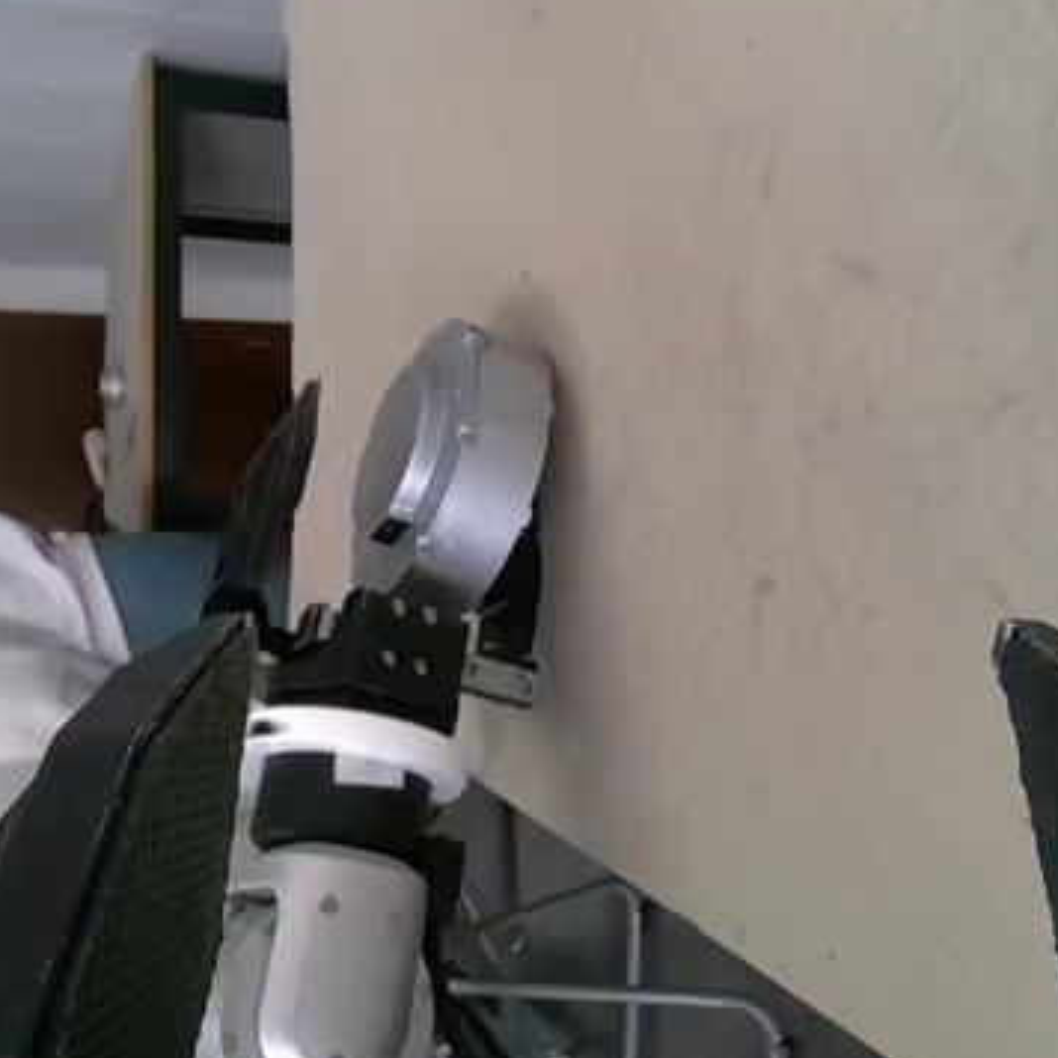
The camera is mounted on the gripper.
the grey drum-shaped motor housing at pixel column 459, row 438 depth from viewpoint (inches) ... 12.8
